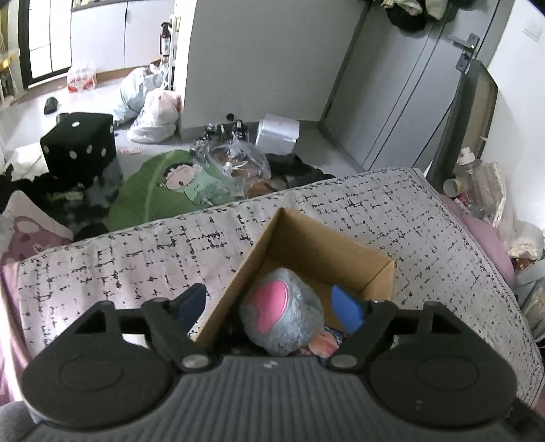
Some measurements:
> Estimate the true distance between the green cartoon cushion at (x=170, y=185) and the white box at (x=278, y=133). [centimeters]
59.3 cm
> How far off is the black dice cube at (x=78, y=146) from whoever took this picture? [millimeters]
749 mm
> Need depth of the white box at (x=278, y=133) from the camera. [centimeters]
122.9 cm
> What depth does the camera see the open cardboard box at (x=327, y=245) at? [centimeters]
30.5 cm
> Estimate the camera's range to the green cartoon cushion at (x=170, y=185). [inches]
40.0 in
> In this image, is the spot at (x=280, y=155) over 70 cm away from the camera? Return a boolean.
true
